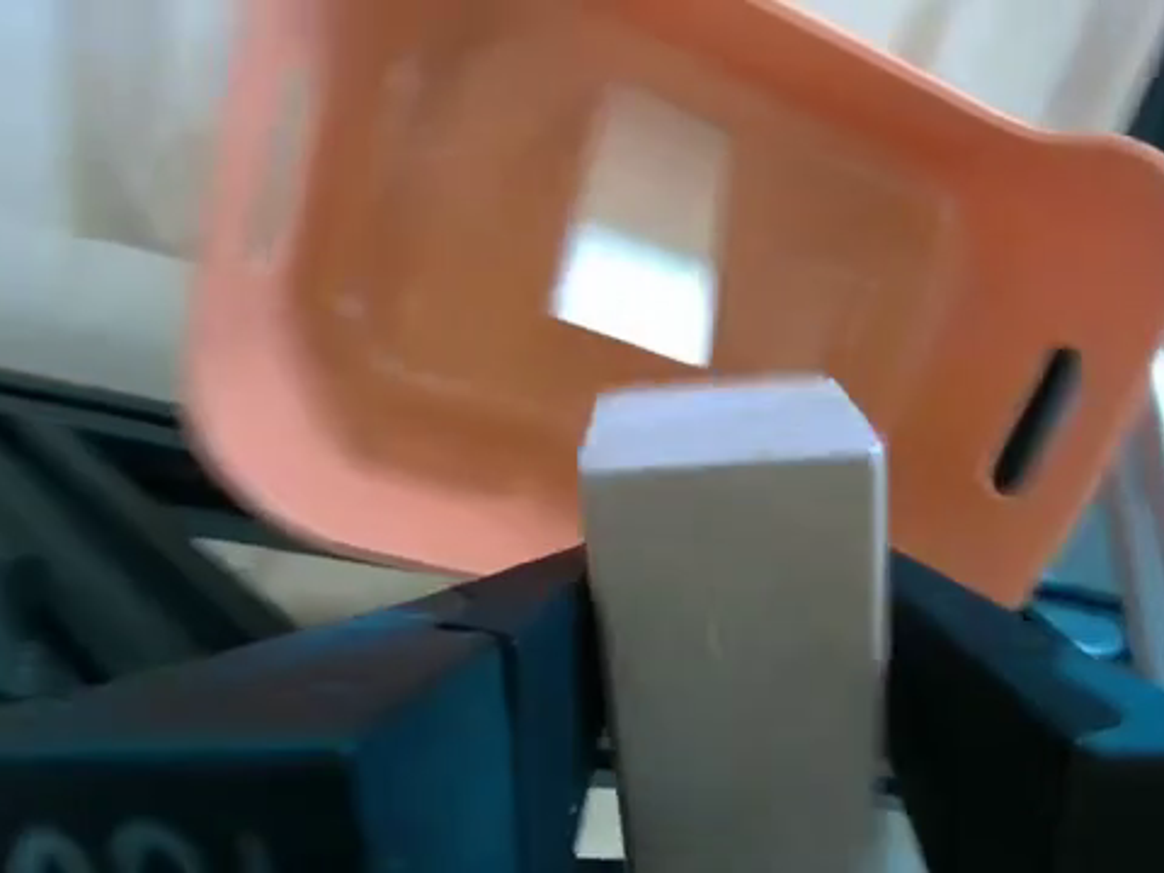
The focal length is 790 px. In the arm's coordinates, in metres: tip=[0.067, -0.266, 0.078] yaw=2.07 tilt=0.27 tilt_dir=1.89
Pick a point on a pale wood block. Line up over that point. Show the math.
Pale wood block: pixel (733, 488)
Where the gripper would land: (734, 581)
Error right in the image ~ -0.009 m
Error up in the image ~ 0.027 m
Image right, in the arm's axes = (cos(yaw), sin(yaw)) = (cos(2.07), sin(2.07)) = (-0.479, 0.878)
Image up, in the arm's axes = (-sin(yaw), cos(yaw)) = (-0.878, -0.479)
Move = error right * image right + error up * image up = -0.009 * (-0.479, 0.878) + 0.027 * (-0.878, -0.479) = (-0.019, -0.021) m
Target = tip + move = (0.067, -0.266) + (-0.019, -0.021) = (0.048, -0.287) m
Distance to move = sqrt((-0.019)**2 + (-0.021)**2) = 0.028 m
Already lined up (within 0.02 m)? 0.028 >= 0.02, so no
